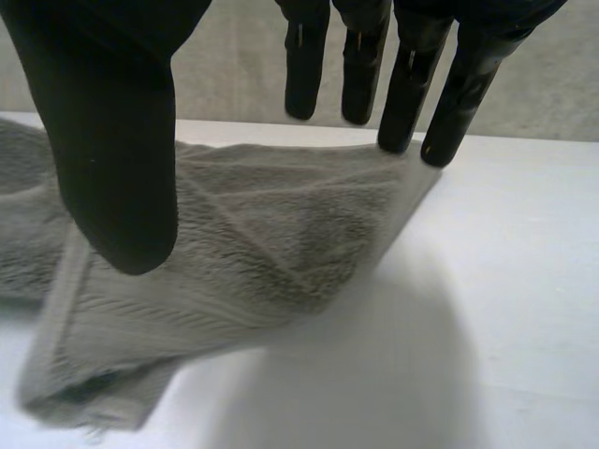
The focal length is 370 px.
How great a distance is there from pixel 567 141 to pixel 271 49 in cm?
50.6

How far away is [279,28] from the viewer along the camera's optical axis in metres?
0.605

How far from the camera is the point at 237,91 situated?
0.661 meters

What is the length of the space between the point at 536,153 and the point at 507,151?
0.038m

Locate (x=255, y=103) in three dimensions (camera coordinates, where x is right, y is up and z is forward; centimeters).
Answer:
(-7.2, 21.3, 66.4)

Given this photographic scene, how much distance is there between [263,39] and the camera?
0.616 meters

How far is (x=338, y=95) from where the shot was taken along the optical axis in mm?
634

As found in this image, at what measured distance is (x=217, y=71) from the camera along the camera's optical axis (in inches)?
25.63

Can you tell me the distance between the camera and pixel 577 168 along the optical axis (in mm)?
483

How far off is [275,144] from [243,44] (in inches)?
7.88

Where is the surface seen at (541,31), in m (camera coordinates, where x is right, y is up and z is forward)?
(0.365, 0.284, 0.544)

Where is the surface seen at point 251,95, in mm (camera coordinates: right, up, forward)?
(-80, 225, 660)

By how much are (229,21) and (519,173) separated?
0.504 meters

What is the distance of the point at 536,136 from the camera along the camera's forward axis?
60.2 cm

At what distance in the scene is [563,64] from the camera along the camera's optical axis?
1.827 feet

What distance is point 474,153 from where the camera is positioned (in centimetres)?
53.4

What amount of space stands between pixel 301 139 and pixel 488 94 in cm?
31.1
